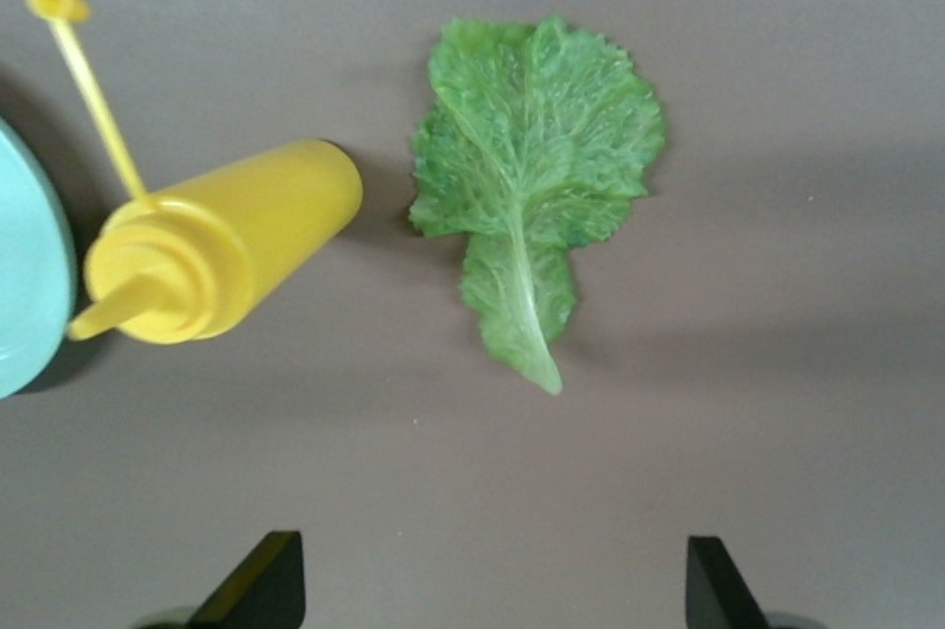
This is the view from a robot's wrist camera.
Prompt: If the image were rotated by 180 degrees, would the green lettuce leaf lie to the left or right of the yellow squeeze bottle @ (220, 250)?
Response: left

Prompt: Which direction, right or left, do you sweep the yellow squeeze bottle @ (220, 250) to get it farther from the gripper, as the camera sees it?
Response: left

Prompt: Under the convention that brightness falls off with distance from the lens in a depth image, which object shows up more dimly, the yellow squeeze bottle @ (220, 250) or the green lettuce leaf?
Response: the green lettuce leaf

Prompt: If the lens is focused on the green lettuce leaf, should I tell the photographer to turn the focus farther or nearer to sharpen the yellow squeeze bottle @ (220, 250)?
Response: nearer

